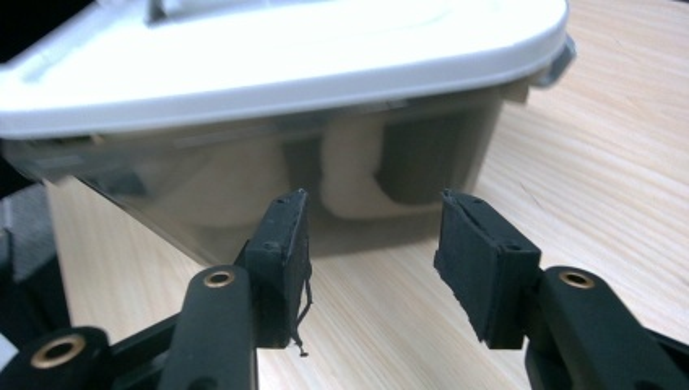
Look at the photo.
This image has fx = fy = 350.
### Could you estimate how far the point at column 64, row 200 is from the camera? Roughly is fine. Tell me briefly.
Somewhere near 32 cm.

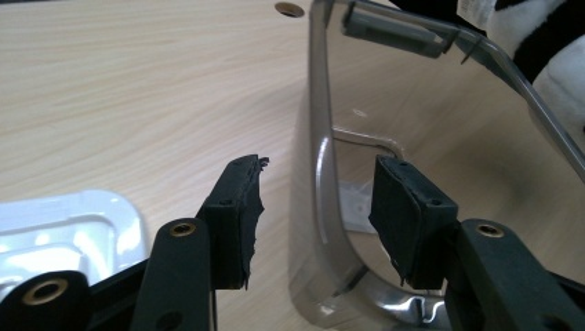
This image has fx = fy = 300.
### Could you estimate how far the point at column 188, row 182 is from the camera? Roughly is fine. Tell me briefly.
Somewhere near 25 cm.

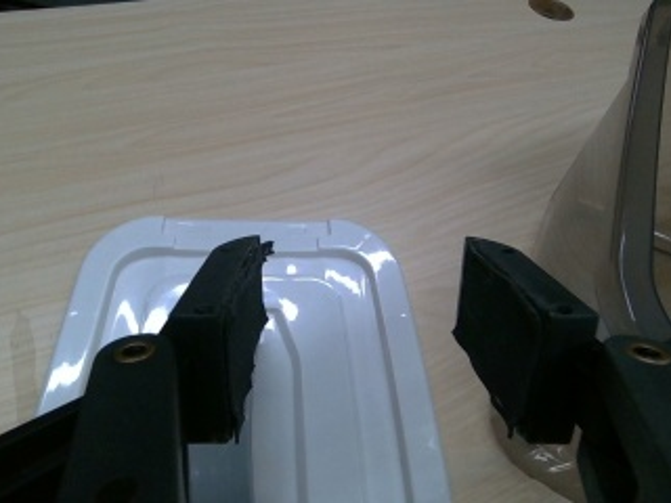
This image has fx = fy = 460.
### Could you estimate how far the point at column 565, row 63 is from the camera? Roughly is fine. Tell me briefly.
Somewhere near 43 cm.

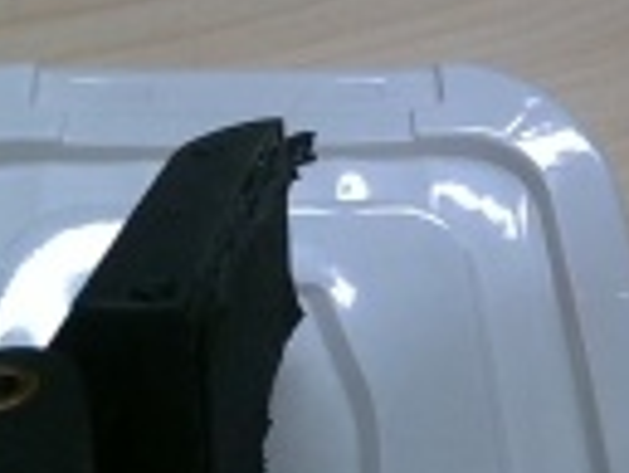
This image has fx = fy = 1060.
### Could you estimate how far the point at column 314, row 36 is from the camera? Roughly is fine. Tell me briefly.
Somewhere near 27 cm.

